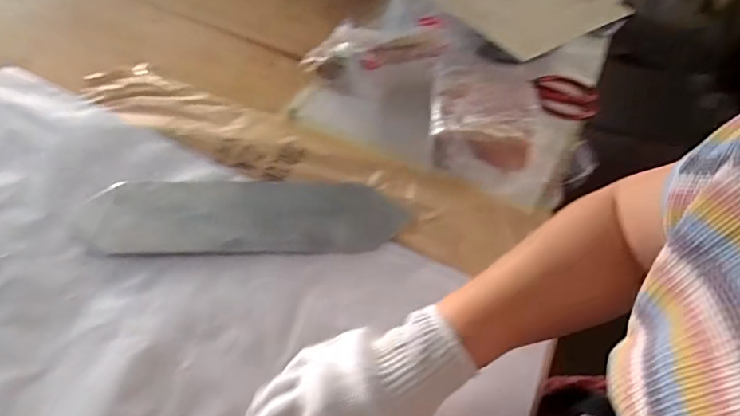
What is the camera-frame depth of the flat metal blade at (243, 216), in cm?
53.1
